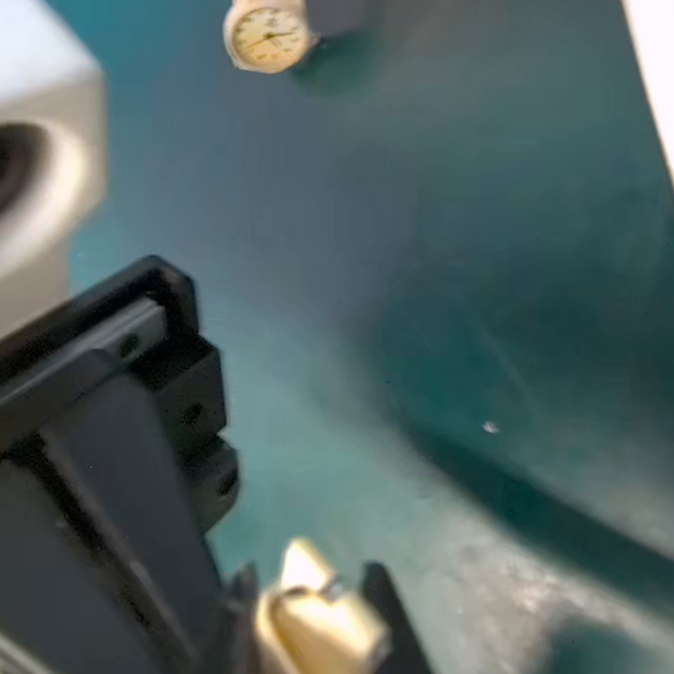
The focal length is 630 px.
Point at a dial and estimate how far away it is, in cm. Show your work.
Pixel: (268, 39)
Opposite edges: (229, 39), (310, 39)
Size in pixels = 310 - 229 = 81 px
Real size ≈ 3.1 cm
Distance from the camera = focal length · real size / size in pixels = 630 · 3.1 / 81 = 24.1 cm
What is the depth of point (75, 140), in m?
0.079
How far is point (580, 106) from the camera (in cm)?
16.1
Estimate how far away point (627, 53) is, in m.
0.154
